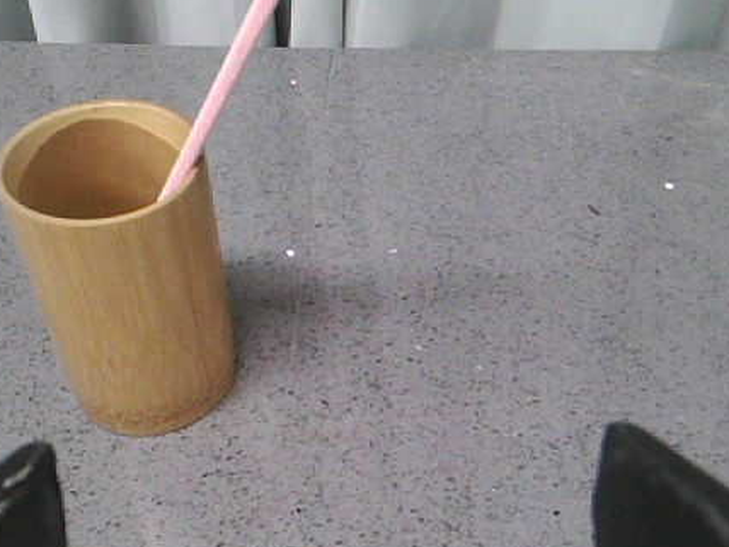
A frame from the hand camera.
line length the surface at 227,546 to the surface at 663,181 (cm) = 34.4
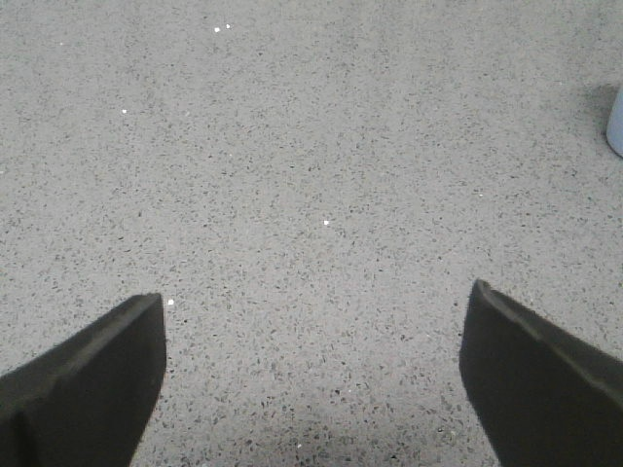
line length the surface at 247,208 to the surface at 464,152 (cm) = 17.2
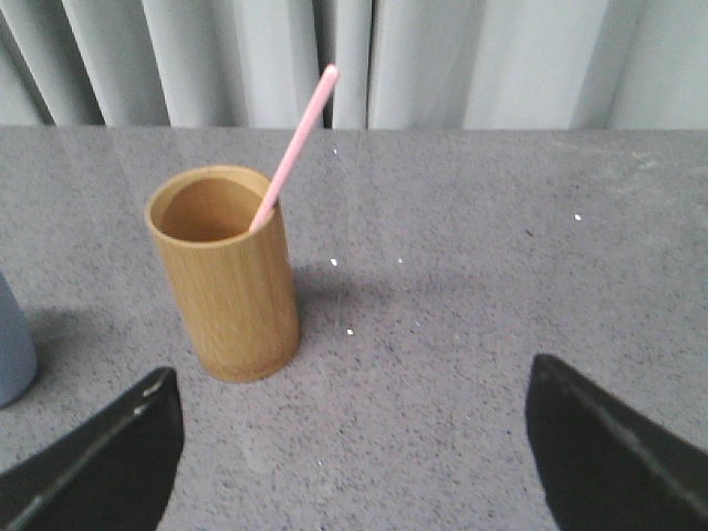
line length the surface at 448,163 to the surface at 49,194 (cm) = 42.0
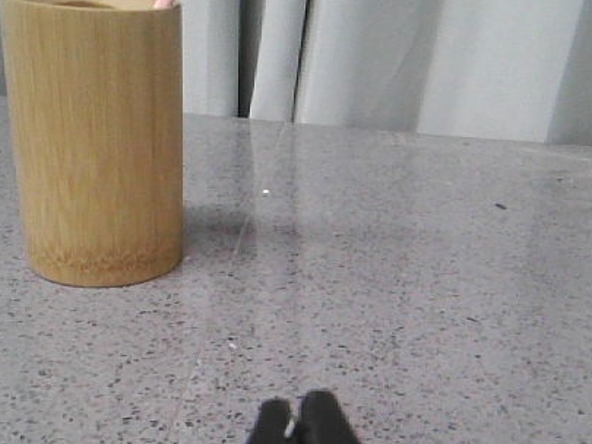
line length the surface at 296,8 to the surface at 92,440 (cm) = 48.8
